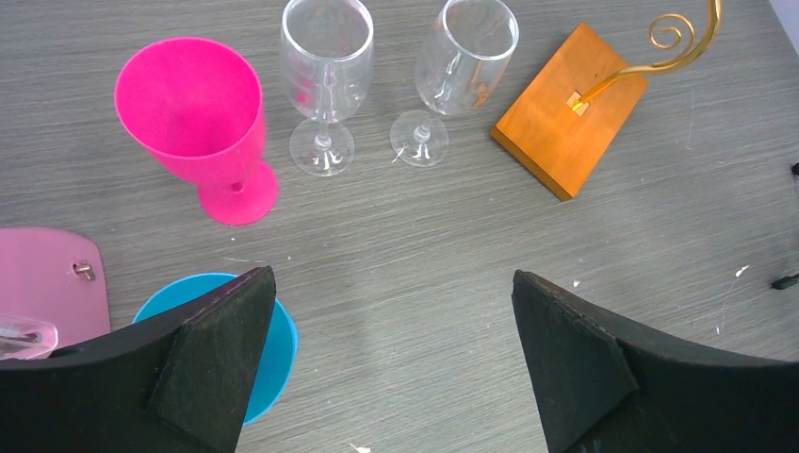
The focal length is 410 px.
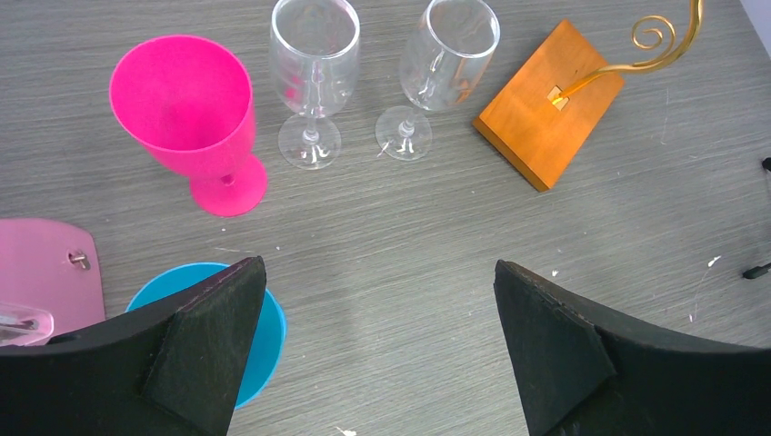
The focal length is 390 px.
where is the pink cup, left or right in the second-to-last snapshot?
left

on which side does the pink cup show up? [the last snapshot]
left

